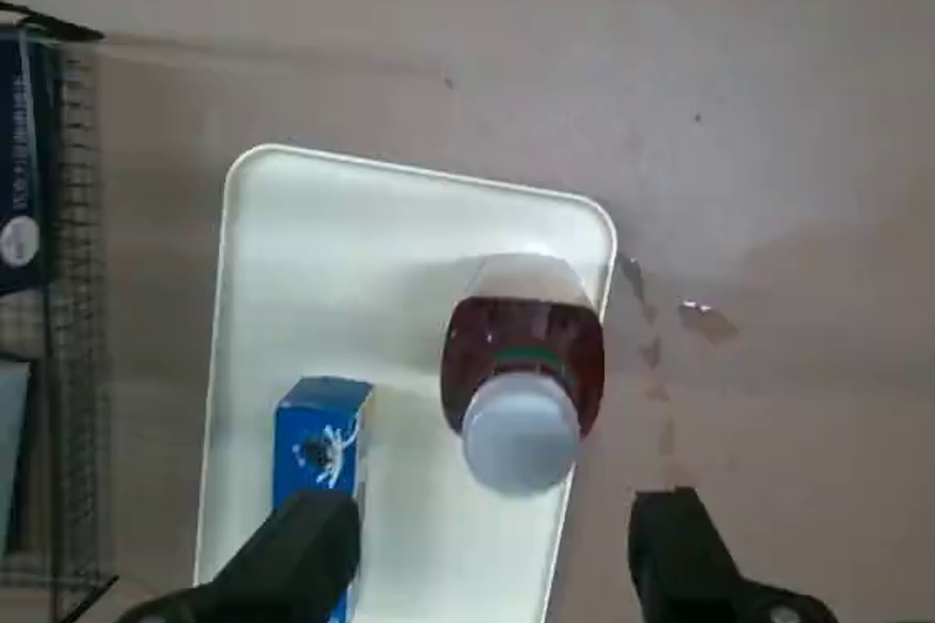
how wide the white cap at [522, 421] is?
4 cm

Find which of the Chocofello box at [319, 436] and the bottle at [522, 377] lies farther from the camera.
the Chocofello box

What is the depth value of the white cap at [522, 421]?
21 cm

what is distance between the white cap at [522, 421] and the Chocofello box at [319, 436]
24 cm

